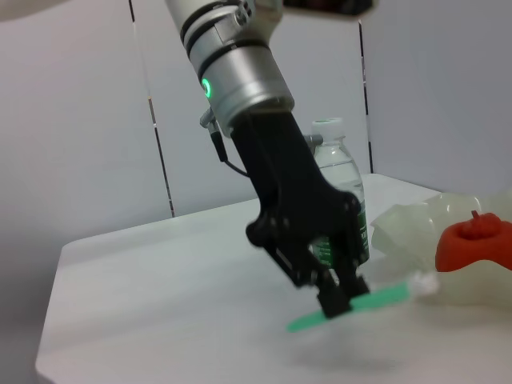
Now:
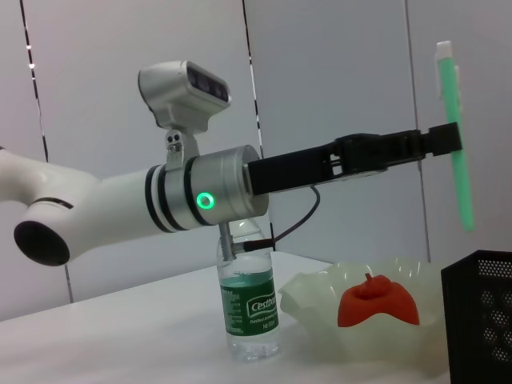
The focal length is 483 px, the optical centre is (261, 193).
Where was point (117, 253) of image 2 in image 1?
[212, 171]
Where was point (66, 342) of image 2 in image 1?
[165, 257]
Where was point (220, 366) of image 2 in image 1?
[307, 295]
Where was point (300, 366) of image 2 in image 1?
[390, 304]
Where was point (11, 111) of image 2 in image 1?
[108, 28]
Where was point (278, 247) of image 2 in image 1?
[375, 168]
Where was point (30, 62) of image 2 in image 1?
out of view
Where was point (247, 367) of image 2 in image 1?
hidden
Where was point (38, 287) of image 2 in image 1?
[142, 201]
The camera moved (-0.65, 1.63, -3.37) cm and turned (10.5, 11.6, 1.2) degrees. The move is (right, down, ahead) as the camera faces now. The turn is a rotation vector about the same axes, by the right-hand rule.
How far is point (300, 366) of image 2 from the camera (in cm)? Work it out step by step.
Same point in image 1: (390, 304)
Lens distortion: small
With the camera's turn undone = (390, 304) rotated by (-10.5, -11.6, -1.2) degrees = (297, 395)
Disparity in y = 395 - 366 = 29 px
Pixels from centre = 395 - 193 = 202 px
Depth = (focal length × move down - pixels from centre × move ahead) / disparity = (483 × 1.63 - 202 × (-3.37)) / 29 = (787.29 - (-680.74)) / 29 = 1468.03 / 29 = 50.6 cm
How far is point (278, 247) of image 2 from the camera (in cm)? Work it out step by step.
Same point in image 1: (375, 168)
Lens distortion: small
With the camera's turn undone = (375, 168) rotated by (-10.5, -11.6, -1.2) degrees = (276, 255)
Disparity in y = 255 - 247 = 8 px, too small to triangulate
Estimated depth ≈ 103.8 cm
